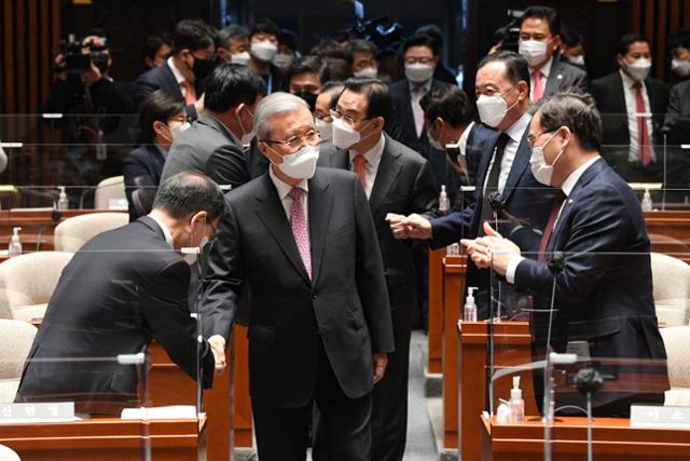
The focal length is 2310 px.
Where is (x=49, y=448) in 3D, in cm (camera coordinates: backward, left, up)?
(-574, 73, -54)

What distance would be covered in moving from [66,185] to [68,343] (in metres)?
6.82

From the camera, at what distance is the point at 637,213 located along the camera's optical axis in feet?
21.4

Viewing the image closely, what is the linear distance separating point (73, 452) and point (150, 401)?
343 mm

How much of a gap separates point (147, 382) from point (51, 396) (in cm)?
25

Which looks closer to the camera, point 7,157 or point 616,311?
point 616,311

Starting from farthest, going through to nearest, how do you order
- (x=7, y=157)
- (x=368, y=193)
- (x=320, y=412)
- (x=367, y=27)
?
(x=367, y=27)
(x=7, y=157)
(x=368, y=193)
(x=320, y=412)

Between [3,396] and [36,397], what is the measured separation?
0.38 metres

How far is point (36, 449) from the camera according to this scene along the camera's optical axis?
5.73 meters

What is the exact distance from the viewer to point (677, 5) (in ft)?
62.1

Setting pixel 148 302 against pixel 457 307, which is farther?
pixel 457 307

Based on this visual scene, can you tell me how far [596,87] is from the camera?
14.6 meters

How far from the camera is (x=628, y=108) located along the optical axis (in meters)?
14.6

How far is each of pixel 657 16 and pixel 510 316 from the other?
1299 centimetres

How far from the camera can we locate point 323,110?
10.9 meters

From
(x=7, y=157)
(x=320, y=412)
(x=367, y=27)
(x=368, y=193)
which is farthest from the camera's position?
(x=367, y=27)

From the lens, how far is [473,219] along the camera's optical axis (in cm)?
821

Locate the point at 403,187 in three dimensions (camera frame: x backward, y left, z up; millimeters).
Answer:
(-8942, -227, 167)

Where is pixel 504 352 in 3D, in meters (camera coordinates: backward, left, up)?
(-6.24, -0.43, -0.33)

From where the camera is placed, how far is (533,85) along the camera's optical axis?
12.4 m

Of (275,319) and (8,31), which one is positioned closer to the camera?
(275,319)

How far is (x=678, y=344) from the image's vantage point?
21.3 ft

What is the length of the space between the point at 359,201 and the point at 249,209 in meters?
0.37
